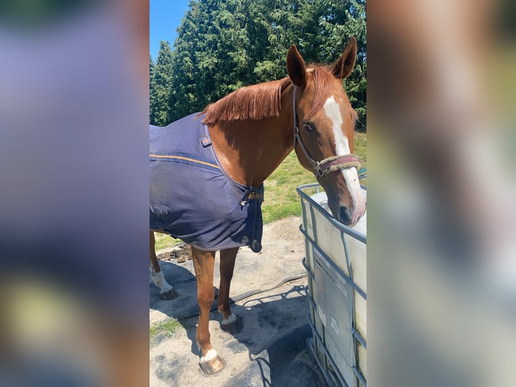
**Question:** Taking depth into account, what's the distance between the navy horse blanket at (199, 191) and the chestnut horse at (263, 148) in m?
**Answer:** 0.42

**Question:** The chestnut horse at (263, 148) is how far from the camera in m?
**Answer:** 1.86

